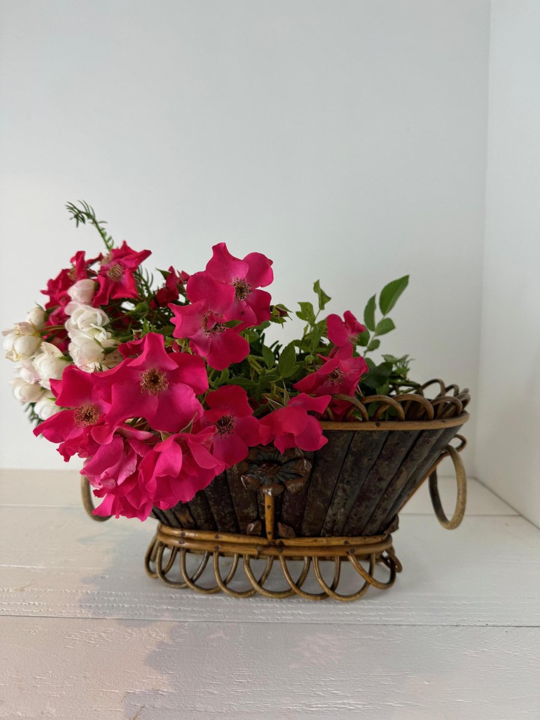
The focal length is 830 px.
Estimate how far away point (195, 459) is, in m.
0.508
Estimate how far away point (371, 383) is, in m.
0.686
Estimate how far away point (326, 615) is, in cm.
63.8
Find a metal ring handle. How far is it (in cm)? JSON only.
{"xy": [460, 492], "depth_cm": 66.2}
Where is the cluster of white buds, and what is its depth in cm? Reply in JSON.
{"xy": [89, 330], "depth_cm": 61.8}
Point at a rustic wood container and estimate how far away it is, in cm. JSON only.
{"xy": [317, 500], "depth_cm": 62.9}
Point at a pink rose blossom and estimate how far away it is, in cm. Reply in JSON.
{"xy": [156, 385], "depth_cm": 51.6}
